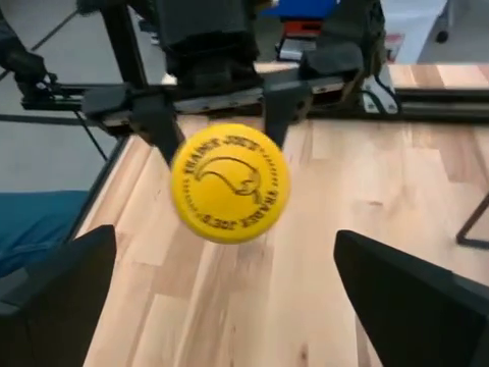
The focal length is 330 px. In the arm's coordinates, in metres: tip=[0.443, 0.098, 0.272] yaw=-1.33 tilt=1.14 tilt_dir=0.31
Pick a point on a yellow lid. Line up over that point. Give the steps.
Yellow lid: at (230, 181)
Spot straight below the gripper: below the image
Gap right in the image ≈ 0.003 m
Gap up in the image ≈ 0.030 m
Image right, in the arm's axes = (cos(yaw), sin(yaw)) = (cos(-1.33), sin(-1.33)) = (0.238, -0.971)
Image up, in the arm's axes = (-sin(yaw), cos(yaw)) = (0.971, 0.238)
Move = gap right × image right + gap up × image up = 0.003 × (0.238, -0.971) + 0.030 × (0.971, 0.238) = (0.030, 0.004) m
Target = tip + move = (0.443, 0.098) + (0.030, 0.004) = (0.473, 0.102) m
Length of the move = √(0.030² + 0.004²) = 0.030 m
Already lined up (within 0.02 m)? 0.030 ≥ 0.02, so no
